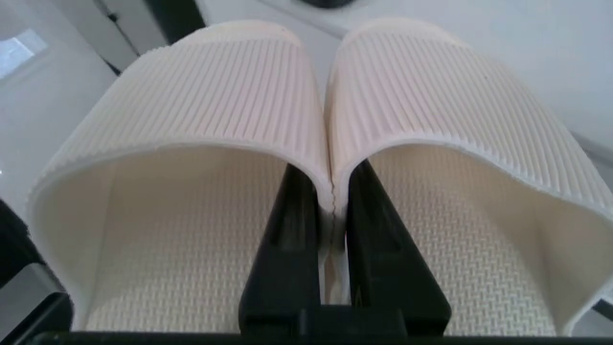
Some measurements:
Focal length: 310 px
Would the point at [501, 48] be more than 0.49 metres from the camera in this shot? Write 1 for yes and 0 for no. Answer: 0
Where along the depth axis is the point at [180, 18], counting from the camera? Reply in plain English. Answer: The point at [180, 18] appears at a camera distance of 0.329 metres.
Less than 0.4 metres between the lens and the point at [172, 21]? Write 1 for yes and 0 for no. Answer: 1
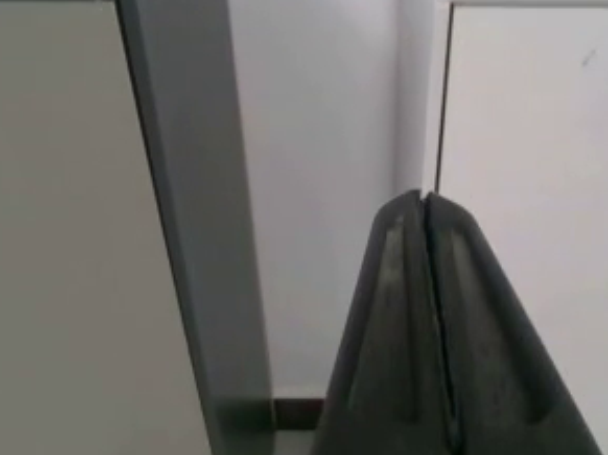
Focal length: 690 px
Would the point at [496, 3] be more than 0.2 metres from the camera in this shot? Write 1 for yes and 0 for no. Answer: 1
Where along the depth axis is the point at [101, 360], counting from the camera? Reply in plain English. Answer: The point at [101, 360] appears at a camera distance of 0.505 metres.
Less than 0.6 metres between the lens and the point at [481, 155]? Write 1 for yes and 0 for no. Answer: 1
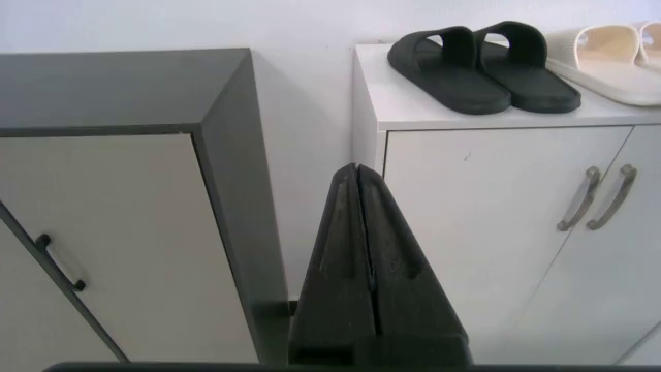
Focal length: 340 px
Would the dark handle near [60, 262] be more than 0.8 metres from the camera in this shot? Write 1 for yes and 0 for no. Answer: 0
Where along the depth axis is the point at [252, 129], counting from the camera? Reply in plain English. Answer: The point at [252, 129] appears at a camera distance of 0.478 metres.
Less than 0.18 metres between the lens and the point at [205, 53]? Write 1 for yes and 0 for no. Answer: 0
